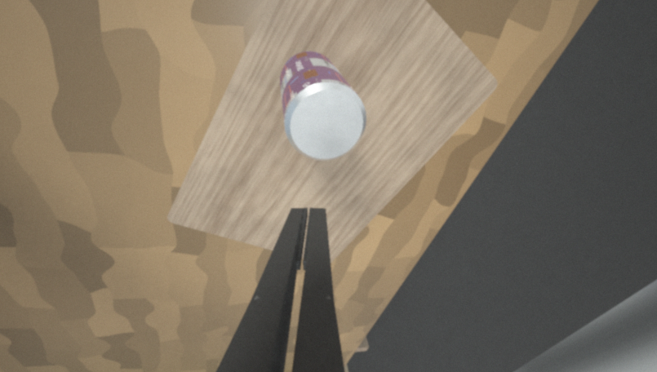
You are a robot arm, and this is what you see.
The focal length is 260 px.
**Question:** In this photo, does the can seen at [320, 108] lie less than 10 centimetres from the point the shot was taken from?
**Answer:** no

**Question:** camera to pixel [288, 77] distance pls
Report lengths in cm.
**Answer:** 24.1 centimetres

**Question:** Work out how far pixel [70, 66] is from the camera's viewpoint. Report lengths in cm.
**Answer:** 25.9 centimetres

